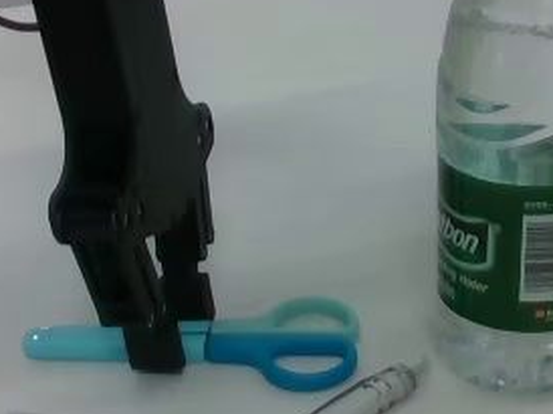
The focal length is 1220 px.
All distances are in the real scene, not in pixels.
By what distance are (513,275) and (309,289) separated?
0.117 metres

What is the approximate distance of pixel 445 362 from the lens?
432mm

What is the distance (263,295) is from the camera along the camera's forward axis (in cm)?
48.1

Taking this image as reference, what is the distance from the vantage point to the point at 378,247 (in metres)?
0.510

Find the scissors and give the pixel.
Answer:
[241, 342]

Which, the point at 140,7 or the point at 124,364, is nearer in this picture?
the point at 140,7

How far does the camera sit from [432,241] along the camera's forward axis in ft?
1.682

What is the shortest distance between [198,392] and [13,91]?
318 millimetres

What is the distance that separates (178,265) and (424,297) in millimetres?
98

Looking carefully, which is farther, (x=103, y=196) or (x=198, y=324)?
(x=198, y=324)

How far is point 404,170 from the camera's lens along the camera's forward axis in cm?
57.4

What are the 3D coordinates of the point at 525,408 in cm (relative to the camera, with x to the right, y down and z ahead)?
(8.4, 6.8, 40.6)

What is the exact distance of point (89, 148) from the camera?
0.391 metres

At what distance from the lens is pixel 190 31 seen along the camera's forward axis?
766 mm

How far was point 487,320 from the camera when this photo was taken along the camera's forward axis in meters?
0.398

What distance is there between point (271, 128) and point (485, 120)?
0.267m

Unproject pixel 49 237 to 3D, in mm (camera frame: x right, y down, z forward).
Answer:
(-98, 13, 535)
